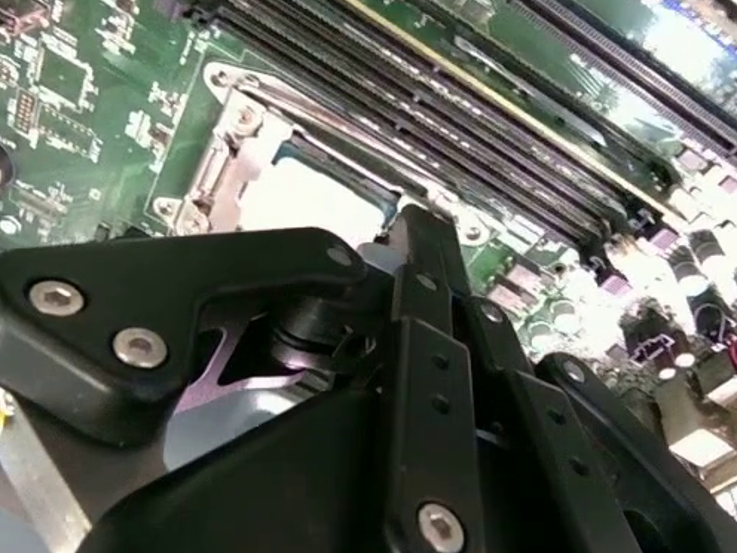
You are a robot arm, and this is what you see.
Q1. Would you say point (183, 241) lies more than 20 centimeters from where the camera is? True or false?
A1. false

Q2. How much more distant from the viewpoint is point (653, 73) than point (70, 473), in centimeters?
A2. 8.2 centimeters

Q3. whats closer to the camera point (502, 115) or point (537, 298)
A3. point (502, 115)

